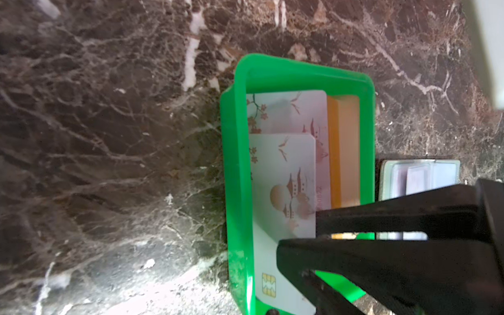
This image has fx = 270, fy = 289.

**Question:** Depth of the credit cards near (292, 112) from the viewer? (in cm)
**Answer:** 14.2

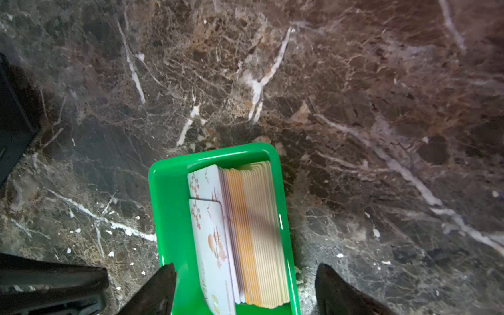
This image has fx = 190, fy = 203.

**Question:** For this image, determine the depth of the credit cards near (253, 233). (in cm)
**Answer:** 12.3

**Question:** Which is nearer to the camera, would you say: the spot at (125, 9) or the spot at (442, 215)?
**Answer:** spot at (442, 215)

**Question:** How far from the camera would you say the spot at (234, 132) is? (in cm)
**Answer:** 16.3

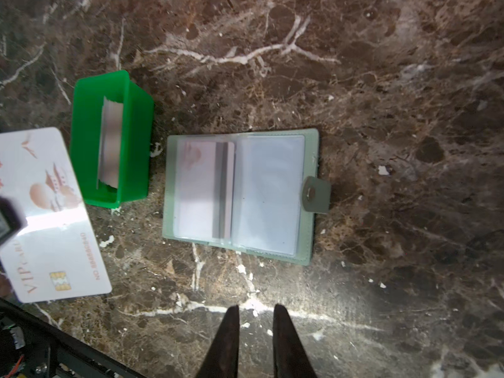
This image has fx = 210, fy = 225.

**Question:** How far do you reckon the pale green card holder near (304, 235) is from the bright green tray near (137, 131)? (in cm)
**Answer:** 20.3

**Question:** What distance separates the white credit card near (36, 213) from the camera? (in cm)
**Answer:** 11.0

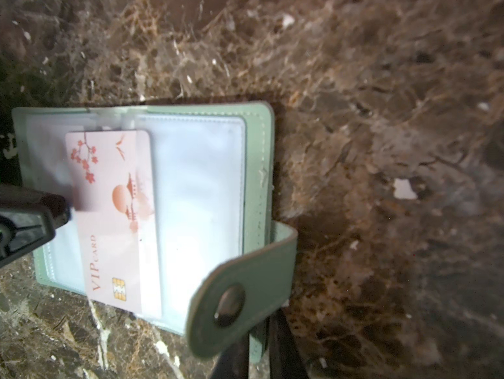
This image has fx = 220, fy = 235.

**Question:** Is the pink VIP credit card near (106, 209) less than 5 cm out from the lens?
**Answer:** nope

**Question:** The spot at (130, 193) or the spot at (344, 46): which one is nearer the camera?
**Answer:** spot at (344, 46)

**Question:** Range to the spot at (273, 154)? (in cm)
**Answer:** 8.7

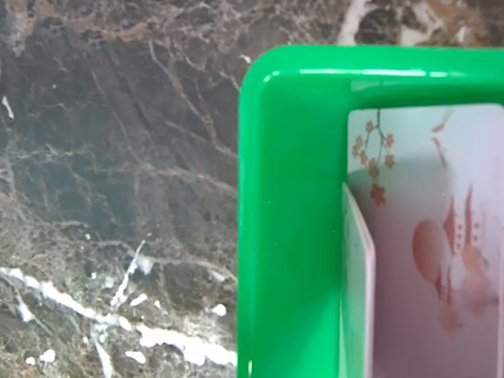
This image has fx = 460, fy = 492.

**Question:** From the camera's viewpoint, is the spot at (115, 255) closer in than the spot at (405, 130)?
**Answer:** nope

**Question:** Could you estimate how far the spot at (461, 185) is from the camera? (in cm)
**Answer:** 8.0

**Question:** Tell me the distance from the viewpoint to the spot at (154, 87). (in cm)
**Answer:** 16.8

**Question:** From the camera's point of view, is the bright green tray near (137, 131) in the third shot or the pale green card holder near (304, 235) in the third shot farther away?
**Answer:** bright green tray

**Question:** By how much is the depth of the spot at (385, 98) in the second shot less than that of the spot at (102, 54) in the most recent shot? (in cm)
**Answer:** 4.4

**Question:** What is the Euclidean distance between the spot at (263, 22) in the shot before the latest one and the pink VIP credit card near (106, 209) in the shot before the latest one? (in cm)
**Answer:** 10.6

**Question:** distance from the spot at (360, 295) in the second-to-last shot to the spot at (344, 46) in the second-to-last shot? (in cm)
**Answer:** 8.3

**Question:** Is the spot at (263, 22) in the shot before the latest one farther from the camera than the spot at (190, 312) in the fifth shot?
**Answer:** nope

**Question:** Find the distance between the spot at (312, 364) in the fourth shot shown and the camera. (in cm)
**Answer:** 9.1

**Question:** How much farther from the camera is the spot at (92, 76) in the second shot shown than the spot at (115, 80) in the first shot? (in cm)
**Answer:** 6.9

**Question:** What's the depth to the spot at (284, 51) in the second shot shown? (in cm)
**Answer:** 15.2

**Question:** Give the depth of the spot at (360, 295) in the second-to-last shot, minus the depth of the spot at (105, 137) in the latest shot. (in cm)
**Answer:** -10.3

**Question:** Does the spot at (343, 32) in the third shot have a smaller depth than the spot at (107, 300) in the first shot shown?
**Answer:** nope

